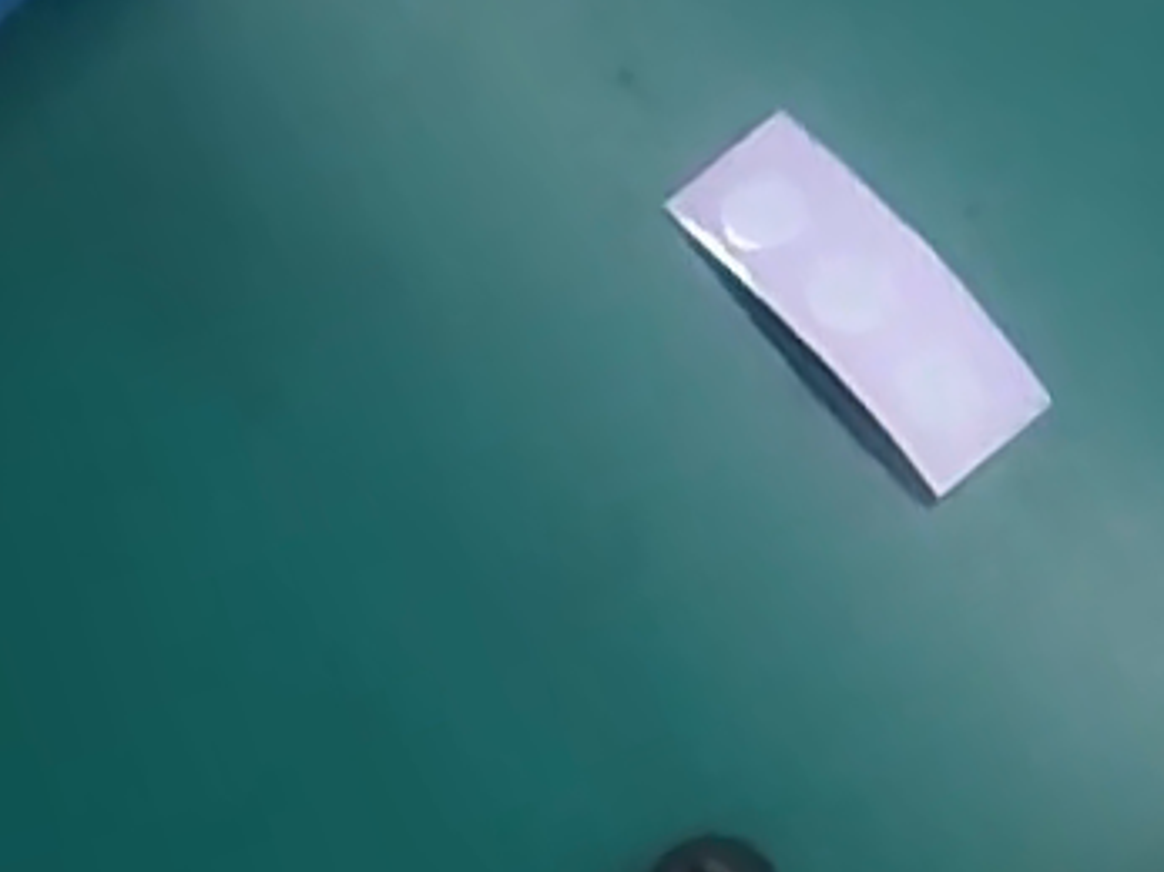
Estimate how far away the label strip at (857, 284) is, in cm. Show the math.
Edge pixels: (724, 151), (1006, 449)
Actual size: about 4.5 cm
Size in pixels = sqrt((1006 - 724)^2 + (449 - 151)^2) = 410 px
Focal length: about 2020 px
Distance = focal length * actual size / size in pixels = 2020 * 4.5 / 410 = 22.2 cm
